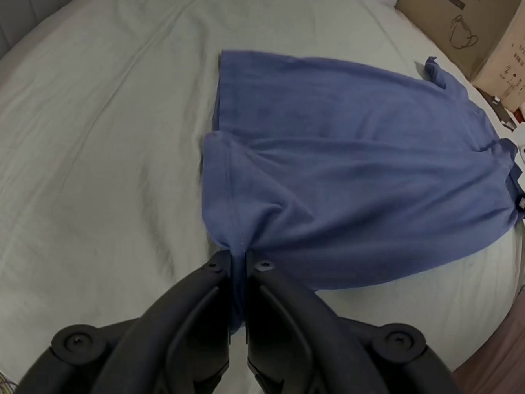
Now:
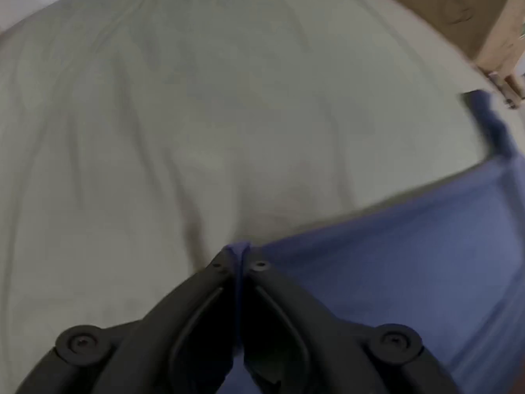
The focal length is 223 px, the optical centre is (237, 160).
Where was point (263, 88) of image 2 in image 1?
[278, 48]
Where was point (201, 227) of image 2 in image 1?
[234, 87]
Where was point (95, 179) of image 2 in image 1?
[184, 65]
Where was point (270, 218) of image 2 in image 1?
[267, 90]
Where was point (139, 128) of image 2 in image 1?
[210, 51]
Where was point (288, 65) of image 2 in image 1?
[296, 42]
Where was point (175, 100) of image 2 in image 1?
[231, 44]
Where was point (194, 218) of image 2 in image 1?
[232, 83]
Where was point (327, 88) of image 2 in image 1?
[315, 55]
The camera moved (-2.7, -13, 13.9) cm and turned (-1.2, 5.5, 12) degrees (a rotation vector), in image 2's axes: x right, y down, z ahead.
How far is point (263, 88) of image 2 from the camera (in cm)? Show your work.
Same point in image 1: (278, 48)
Lens distortion: too large to triangulate
Estimated depth ≈ 18.8 cm
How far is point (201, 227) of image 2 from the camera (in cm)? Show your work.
Same point in image 1: (234, 87)
Lens distortion: small
Corrected for the turn = (234, 87) rotated by (1.2, -5.5, -12) degrees = (197, 86)
Shift in y = 86 - 227 = -141 px
Pixels from centre = 86 - 160 = -74 px
Depth = (focal length * move down - pixels from centre * move ahead) / shift = (223 * (-13) - (-74) * 13.9) / (-141) = (-2899 - (-1028.6)) / (-141) = -1870.4 / (-141) = 13.3 cm
